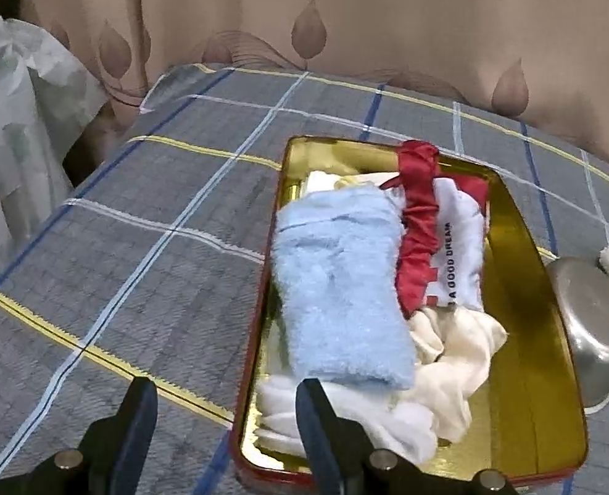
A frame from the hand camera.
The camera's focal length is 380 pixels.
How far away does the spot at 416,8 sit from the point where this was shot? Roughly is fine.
Roughly 16 inches.

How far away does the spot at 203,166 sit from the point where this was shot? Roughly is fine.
Roughly 13 inches.

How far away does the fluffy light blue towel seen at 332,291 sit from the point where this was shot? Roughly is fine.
Roughly 7 inches.

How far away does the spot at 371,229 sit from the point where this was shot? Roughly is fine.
Roughly 8 inches.

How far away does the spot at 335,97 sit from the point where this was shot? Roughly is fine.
Roughly 18 inches.

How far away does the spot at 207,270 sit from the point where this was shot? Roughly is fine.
Roughly 10 inches.

